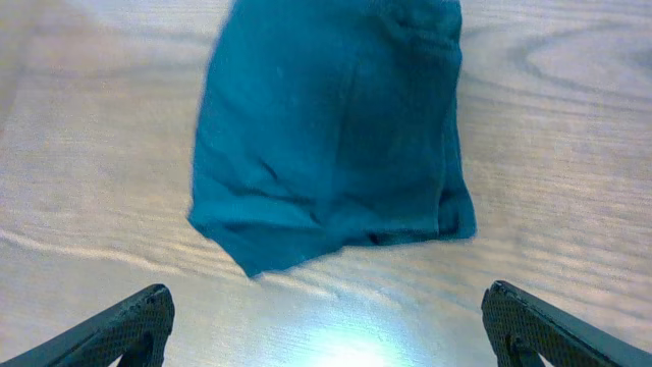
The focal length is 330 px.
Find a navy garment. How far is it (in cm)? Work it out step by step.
Location: (327, 168)
Endpoints: (195, 141), (456, 123)
Size in pixels = sqrt((456 - 195)^2 + (141 - 123)^2) = 262 px
Real size ≈ 24.5 cm
Distance = focal length * real size / size in pixels = 330 * 24.5 / 262 = 30.9 cm
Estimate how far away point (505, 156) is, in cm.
30.8
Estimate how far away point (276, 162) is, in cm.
30.5
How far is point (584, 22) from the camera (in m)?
0.322
